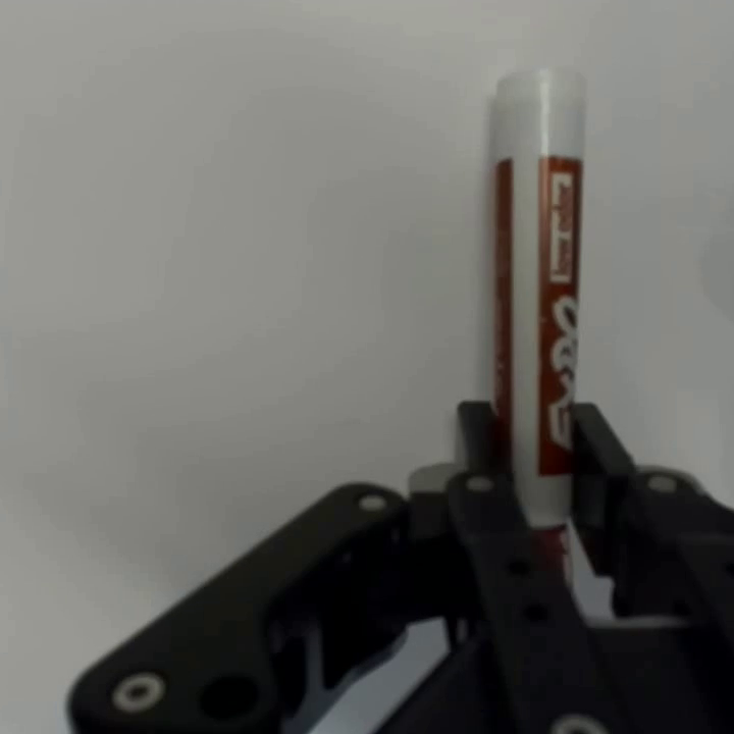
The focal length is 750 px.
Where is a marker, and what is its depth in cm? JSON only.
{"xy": [539, 105], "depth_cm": 15.2}
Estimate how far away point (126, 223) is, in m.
0.160
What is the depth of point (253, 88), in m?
0.155
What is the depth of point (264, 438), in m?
0.181
